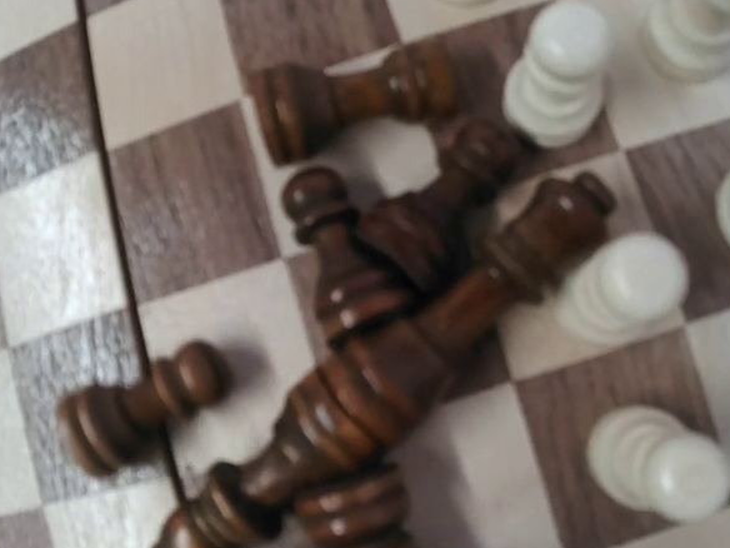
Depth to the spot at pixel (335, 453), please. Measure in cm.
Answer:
The range from the camera to the spot at pixel (335, 453) is 8.6 cm.
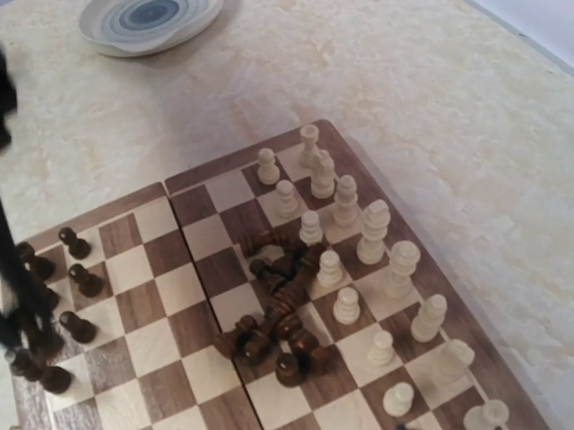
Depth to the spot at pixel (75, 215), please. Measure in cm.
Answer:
The range from the camera to the spot at pixel (75, 215) is 37.2 cm.
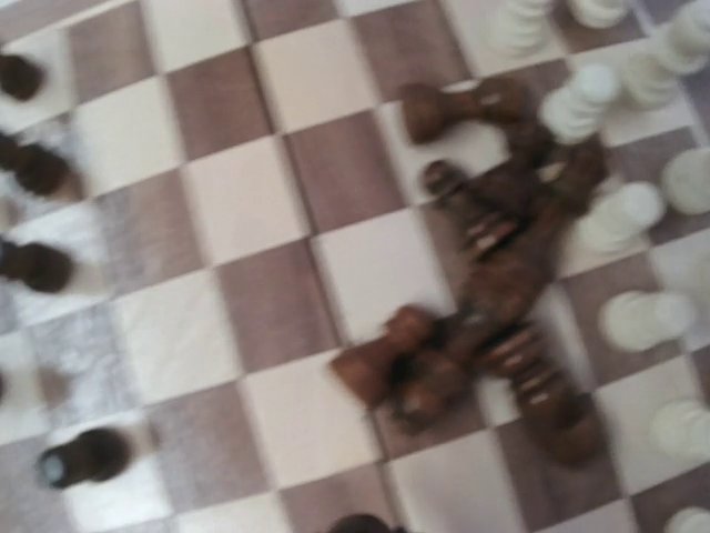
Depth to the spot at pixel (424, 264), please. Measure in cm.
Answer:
The range from the camera to the spot at pixel (424, 264) is 14.8 cm.
